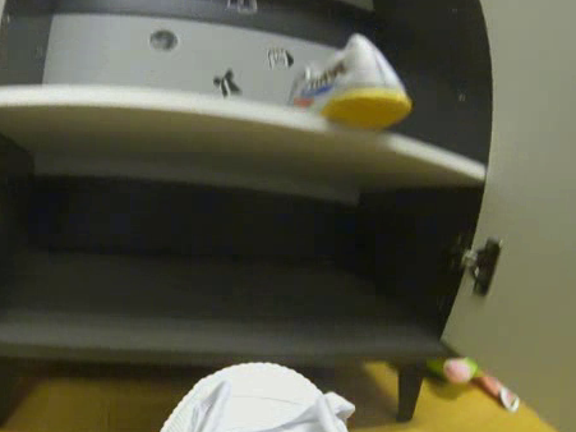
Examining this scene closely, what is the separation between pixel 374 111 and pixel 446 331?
0.256 meters

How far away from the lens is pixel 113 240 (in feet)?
1.619

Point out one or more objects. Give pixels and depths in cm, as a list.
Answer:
- open cabinet (222, 306): 38.2 cm

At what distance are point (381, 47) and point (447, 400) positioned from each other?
58.0cm

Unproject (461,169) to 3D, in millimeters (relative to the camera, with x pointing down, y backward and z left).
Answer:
(-57, -360, -164)

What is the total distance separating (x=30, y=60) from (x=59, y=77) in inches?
4.71

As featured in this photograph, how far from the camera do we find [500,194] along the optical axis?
36.5 cm

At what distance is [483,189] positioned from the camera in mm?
387

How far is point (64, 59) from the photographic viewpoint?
1.487 ft

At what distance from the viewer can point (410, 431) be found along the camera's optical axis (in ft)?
1.282

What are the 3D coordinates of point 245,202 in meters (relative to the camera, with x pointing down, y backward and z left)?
(-0.020, -0.547, 0.055)

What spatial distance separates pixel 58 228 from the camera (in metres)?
0.463

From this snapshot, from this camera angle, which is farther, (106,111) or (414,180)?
(414,180)

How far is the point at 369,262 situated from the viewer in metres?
0.560

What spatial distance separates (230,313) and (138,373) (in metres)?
0.157

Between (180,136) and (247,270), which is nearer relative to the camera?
(180,136)

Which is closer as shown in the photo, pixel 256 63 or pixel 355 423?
pixel 355 423

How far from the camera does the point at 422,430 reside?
1.303 feet
